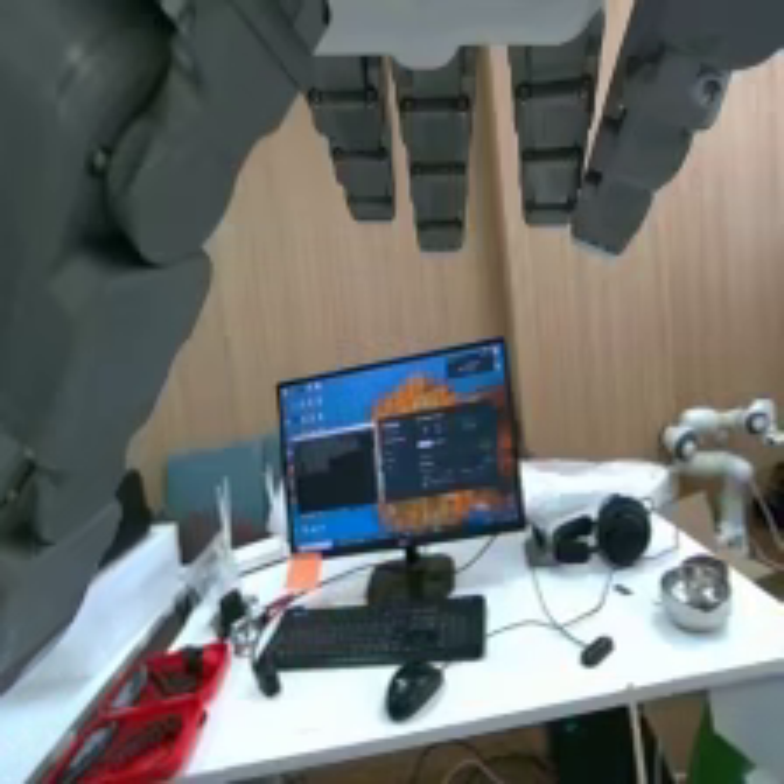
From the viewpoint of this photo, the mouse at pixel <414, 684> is 0.768 metres away.
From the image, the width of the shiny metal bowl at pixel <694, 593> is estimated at 0.105 metres.
